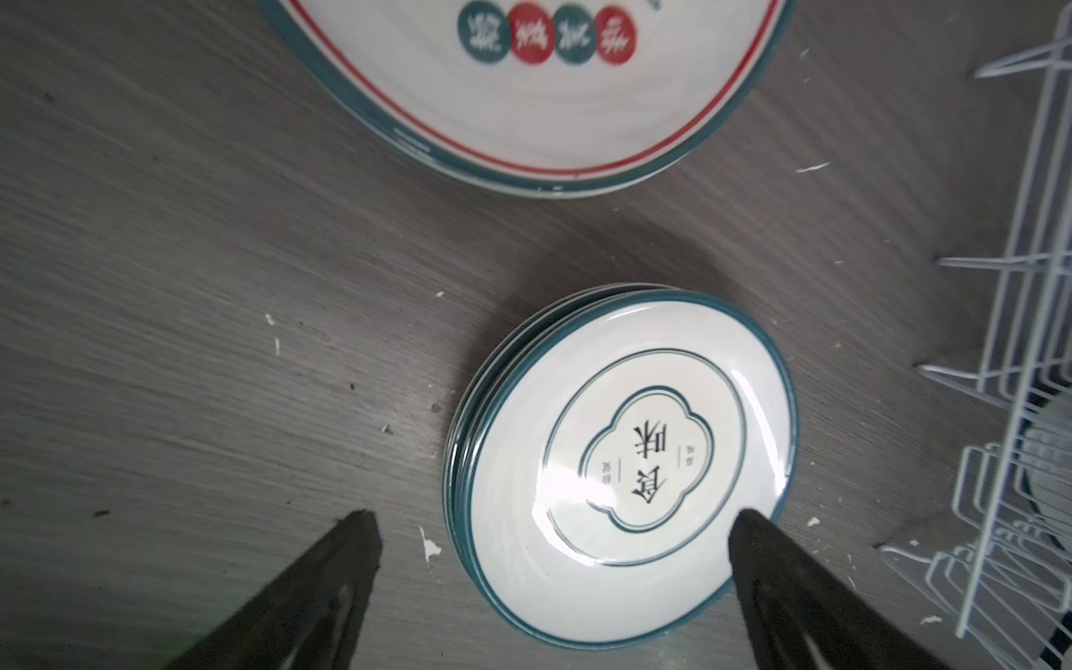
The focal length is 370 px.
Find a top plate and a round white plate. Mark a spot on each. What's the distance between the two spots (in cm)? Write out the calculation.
Top plate: pixel (553, 99), depth ≈ 13.2 cm
Round white plate: pixel (634, 438), depth ≈ 17.6 cm
Difference in the image plane ≈ 13.1 cm
Depth difference = 17.6 − 13.2 = 4.4 cm
Distance = √(difference in the image plane² + depth difference²) = √(13.1² + 4.4²) = 13.8 cm
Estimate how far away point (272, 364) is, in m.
0.157
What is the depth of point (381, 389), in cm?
17.2
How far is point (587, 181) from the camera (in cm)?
13.3
